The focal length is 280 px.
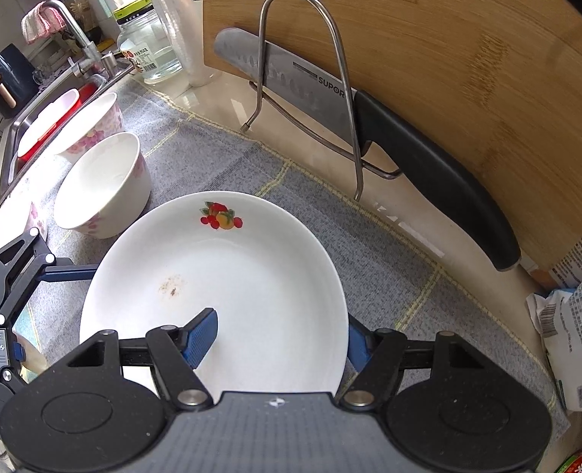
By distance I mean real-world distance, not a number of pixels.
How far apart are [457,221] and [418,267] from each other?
0.055 meters

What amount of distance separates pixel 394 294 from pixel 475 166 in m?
0.097

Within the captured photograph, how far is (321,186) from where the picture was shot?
222 mm

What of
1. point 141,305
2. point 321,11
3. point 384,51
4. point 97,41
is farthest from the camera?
point 97,41

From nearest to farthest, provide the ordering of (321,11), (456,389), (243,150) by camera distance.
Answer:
1. (456,389)
2. (321,11)
3. (243,150)

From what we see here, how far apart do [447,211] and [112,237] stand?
0.905ft

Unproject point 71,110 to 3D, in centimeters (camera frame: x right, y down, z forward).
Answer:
(-45.1, -27.1, 41.0)

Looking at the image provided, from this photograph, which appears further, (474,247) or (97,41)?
(97,41)

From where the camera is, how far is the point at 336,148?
0.653 ft

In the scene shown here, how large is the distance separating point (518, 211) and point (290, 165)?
0.179 metres

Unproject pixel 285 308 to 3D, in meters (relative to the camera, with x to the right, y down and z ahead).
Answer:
(-0.002, 0.037, 0.141)

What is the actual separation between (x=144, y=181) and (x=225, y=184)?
0.075 metres

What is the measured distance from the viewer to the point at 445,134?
0.441 feet

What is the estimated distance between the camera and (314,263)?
0.133 m

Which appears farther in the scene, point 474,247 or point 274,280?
point 474,247

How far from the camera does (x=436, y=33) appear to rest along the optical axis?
10.4 centimetres

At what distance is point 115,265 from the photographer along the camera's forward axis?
0.496 feet

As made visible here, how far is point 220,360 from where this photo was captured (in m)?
0.139

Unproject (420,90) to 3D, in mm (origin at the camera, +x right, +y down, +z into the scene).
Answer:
(74, -82, 131)

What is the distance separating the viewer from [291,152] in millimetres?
246

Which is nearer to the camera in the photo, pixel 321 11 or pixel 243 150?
pixel 321 11

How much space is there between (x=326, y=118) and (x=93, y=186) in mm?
242

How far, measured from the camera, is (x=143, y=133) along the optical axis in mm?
296
